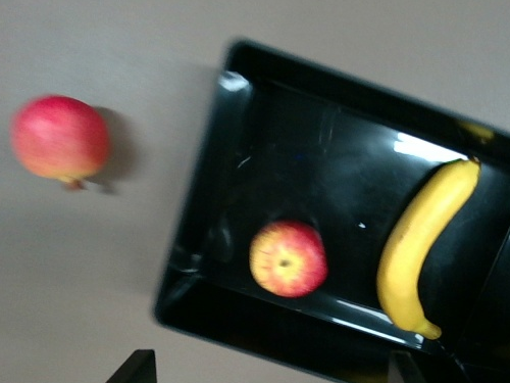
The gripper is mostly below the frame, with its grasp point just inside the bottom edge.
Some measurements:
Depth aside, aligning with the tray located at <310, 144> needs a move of 0.024 m to the right and 0.120 m up.
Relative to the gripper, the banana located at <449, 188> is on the right.
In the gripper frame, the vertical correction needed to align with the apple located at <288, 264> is 0.009 m up.
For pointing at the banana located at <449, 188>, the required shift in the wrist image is up.
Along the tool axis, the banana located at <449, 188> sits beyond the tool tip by 0.210 m.
